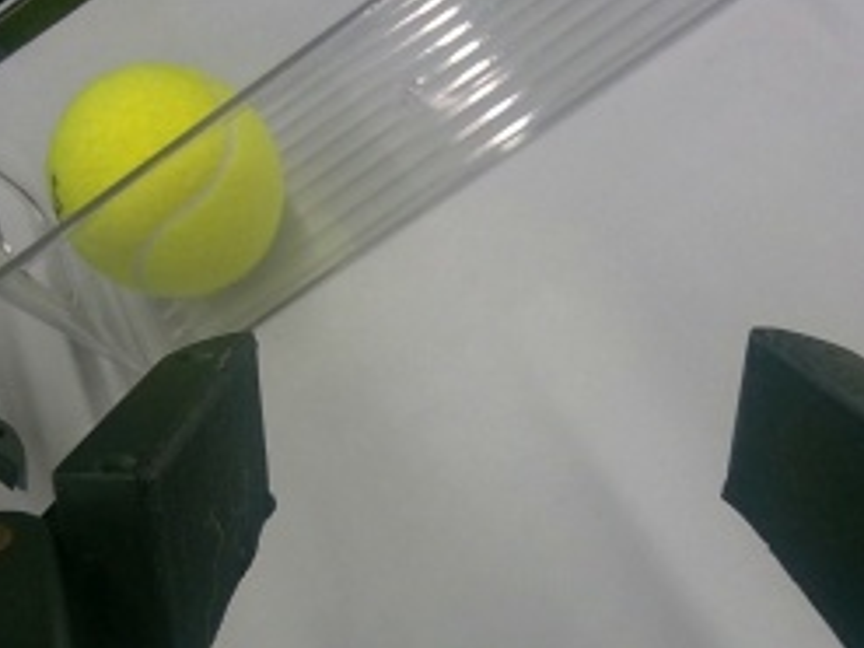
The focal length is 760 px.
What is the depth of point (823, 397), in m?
0.085
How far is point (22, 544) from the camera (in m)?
0.070
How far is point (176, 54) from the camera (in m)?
0.312
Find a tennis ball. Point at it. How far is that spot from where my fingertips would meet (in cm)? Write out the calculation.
Where the fingertips would meet: at (506, 443), depth ≈ 11.2 cm
Tennis ball: at (176, 236), depth ≈ 21.1 cm
Forward = object depth - fingertip depth = 21.1 - 11.2 = 9.9 cm
Right of the fingertips ≈ -8.4 cm
Down from the fingertips ≈ -5.2 cm
Total distance = √(forward² + right² + down²) = √(9.9² + (-8.4)² + (-5.2)²) = 14.0 cm
